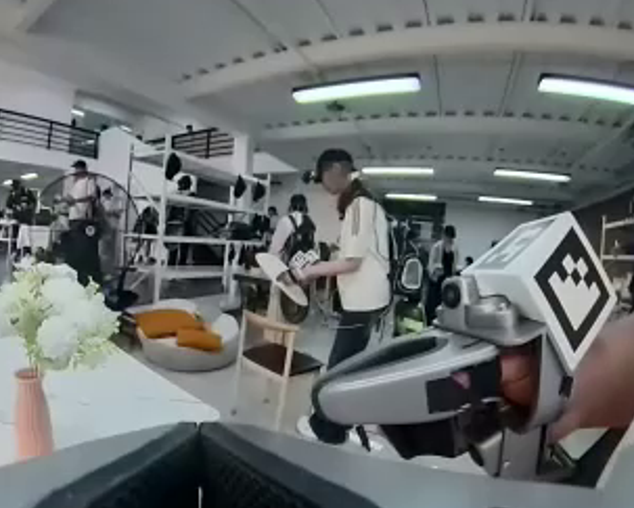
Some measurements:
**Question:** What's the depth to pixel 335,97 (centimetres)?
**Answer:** 296.9 cm

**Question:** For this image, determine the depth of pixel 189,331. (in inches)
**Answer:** 89.1 in

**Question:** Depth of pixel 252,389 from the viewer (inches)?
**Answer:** 84.4 in

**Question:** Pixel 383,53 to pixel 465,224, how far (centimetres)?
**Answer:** 368.0 cm

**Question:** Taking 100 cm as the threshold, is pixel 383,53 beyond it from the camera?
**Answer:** yes

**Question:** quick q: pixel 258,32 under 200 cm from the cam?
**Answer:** no

